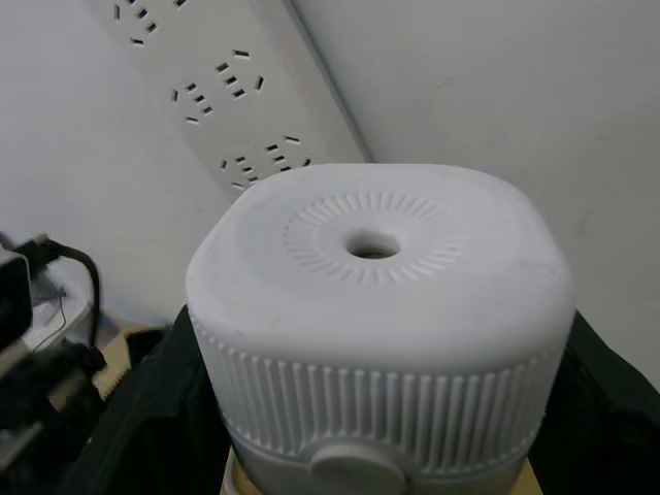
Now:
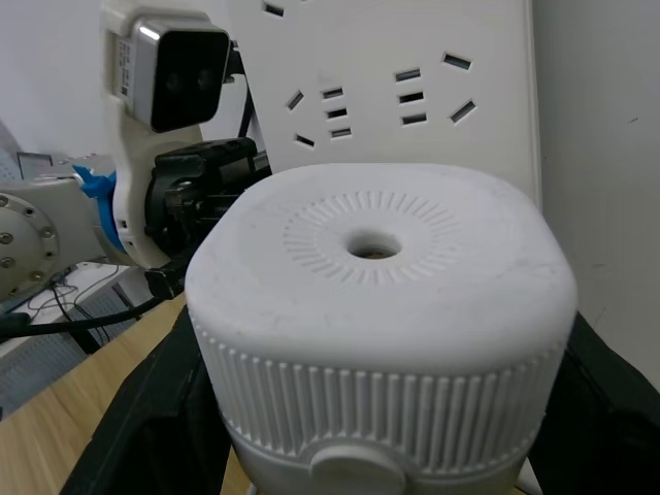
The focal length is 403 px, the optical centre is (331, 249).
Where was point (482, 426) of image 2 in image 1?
on the gripper
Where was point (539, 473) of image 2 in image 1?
on the gripper
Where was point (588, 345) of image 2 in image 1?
on the gripper
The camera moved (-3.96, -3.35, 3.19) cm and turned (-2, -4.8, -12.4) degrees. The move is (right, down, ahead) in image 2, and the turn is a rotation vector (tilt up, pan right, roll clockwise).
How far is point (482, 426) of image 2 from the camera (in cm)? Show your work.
In image 1: it moves with the camera, so can't triangulate
Estimated depth ≈ 5.5 cm
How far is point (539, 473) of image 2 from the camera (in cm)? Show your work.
In image 1: it moves with the camera, so can't triangulate
Estimated depth ≈ 7.1 cm
